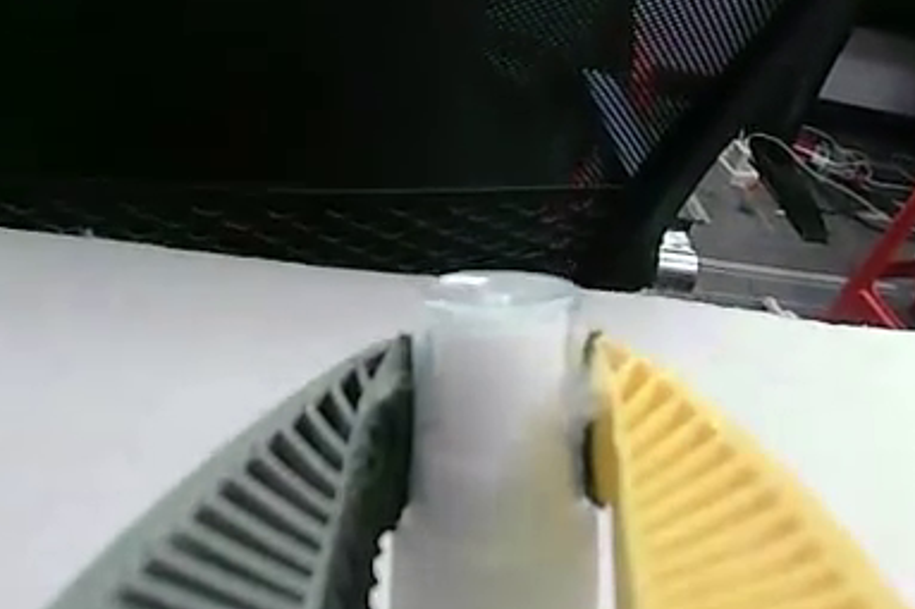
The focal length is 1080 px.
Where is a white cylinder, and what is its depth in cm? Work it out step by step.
Location: (495, 552)
Edges: (413, 492), (587, 502)
Size in the image = √((587 − 413)² + (502 − 492)²) = 174 px
Physical size ≈ 2.0 cm
Distance from the camera = focal length × physical size / size in the image = 1080 × 2.0 / 174 = 12.4 cm
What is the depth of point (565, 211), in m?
0.662
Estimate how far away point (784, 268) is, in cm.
196.9
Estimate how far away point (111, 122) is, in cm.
53.7
